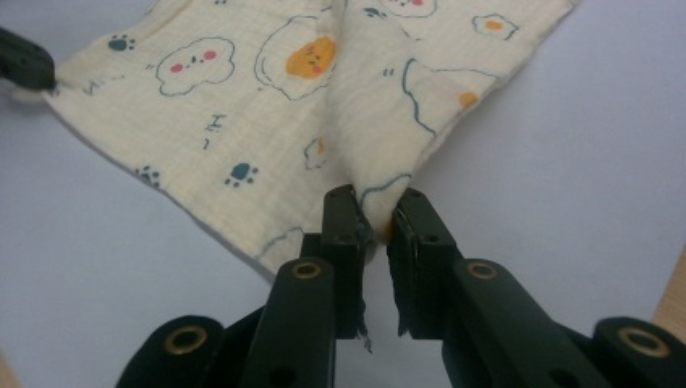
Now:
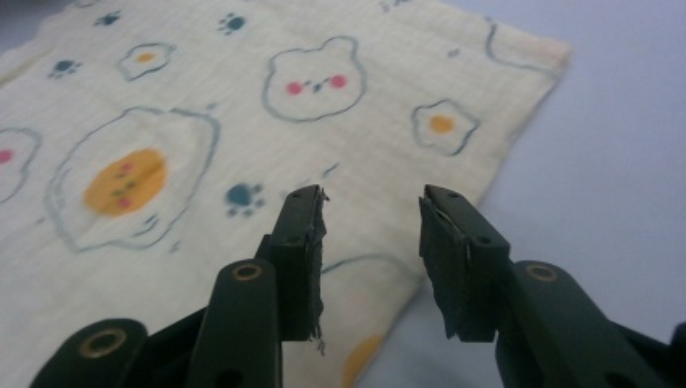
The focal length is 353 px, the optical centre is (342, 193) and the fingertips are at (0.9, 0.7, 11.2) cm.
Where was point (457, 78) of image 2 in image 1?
[502, 3]
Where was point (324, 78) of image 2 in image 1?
[406, 0]
